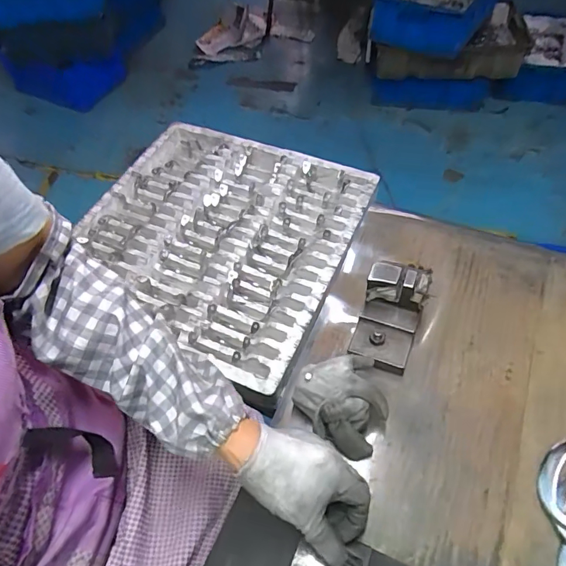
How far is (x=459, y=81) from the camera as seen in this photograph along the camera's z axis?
1836mm

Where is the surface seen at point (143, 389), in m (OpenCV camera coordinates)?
(-0.119, 0.090, 0.380)

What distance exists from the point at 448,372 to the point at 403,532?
16.7cm

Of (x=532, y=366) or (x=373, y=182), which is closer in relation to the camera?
(x=532, y=366)

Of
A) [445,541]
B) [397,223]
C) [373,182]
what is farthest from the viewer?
[373,182]

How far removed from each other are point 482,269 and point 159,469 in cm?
44.5

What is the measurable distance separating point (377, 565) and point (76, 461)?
0.975 ft

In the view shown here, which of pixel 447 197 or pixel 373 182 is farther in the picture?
pixel 447 197

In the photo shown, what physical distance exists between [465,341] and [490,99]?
1.83 m

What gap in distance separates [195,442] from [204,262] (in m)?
0.56

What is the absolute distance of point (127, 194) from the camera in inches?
40.25

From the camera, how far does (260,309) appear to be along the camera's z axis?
0.84m

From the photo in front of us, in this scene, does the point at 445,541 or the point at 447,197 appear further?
the point at 447,197

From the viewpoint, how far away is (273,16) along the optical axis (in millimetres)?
2468

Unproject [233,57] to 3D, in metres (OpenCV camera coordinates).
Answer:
(-0.261, -1.190, 2.357)

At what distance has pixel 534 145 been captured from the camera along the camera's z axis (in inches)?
72.13

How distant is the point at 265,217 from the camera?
923mm

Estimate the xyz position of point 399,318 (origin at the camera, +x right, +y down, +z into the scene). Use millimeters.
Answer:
(129, 40, 492)

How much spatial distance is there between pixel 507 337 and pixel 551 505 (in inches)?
6.72

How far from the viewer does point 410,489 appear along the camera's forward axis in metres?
0.42

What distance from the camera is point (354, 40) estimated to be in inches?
89.15

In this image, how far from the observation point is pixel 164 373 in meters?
0.38

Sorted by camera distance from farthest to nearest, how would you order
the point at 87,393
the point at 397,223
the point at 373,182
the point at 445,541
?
the point at 373,182 → the point at 397,223 → the point at 87,393 → the point at 445,541
